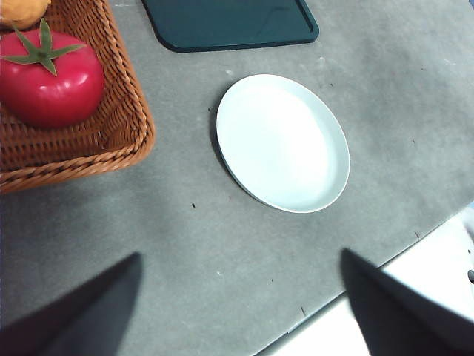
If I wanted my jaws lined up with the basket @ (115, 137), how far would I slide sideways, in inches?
4.6 inches to the left
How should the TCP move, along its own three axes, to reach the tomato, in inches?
5.8 inches to the left, then 1.5 inches up, then 6.0 inches forward
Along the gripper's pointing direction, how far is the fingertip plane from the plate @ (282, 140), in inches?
12.3 inches
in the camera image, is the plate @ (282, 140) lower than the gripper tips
no
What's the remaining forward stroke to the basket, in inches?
7.8 inches
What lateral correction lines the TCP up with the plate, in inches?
2.0 inches to the right
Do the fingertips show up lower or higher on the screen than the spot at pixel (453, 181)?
lower
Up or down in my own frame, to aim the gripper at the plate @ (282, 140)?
down
